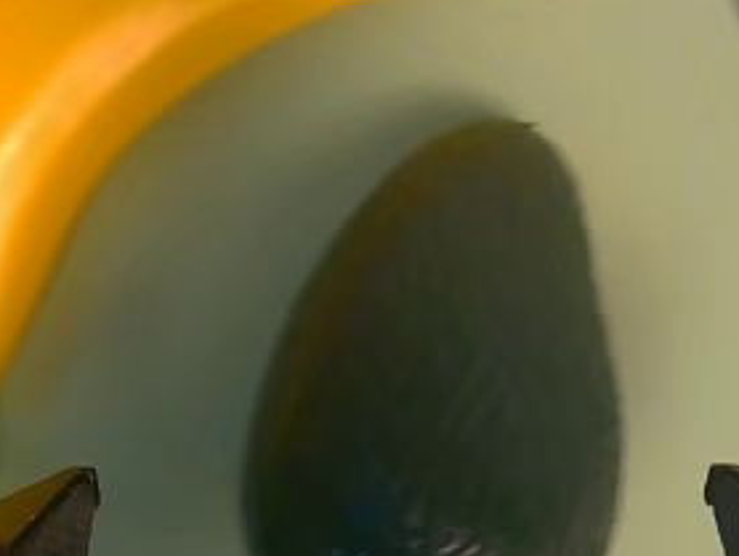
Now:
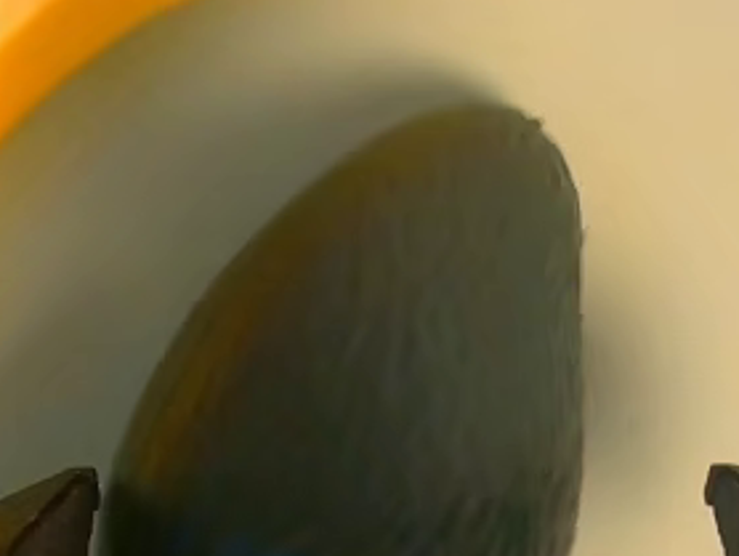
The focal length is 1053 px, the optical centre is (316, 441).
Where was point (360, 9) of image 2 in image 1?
[415, 48]
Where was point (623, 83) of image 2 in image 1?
[636, 110]
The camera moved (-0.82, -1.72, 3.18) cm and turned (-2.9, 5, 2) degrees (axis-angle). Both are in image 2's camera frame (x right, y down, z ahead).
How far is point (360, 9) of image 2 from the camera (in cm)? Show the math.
Match in image 1: (415, 48)
Lens distortion: small
Corrected for the turn = (415, 48) rotated by (2.9, -5, -2) degrees = (309, -14)
Parallax in x = 309 - 360 = -51 px
Pixels from centre = 309 - 316 = -7 px
Depth = (focal length * move right - pixels from centre * move ahead) / parallax = (1053 * (-0.82) - (-7) * 3.18) / (-51) = (-863.46 - (-22.26)) / (-51) = -841.2 / (-51) = 16.5 cm
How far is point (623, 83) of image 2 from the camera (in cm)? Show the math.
Match in image 1: (636, 110)
Lens distortion: small
Corrected for the turn = (636, 110) rotated by (2.9, -5, -2) degrees = (530, 49)
Parallax in x = 530 - 623 = -93 px
Pixels from centre = 530 - 316 = 214 px
Depth = (focal length * move right - pixels from centre * move ahead) / parallax = (1053 * (-0.82) - 214 * 3.18) / (-93) = (-863.46 - 680.52) / (-93) = -1543.98 / (-93) = 16.6 cm
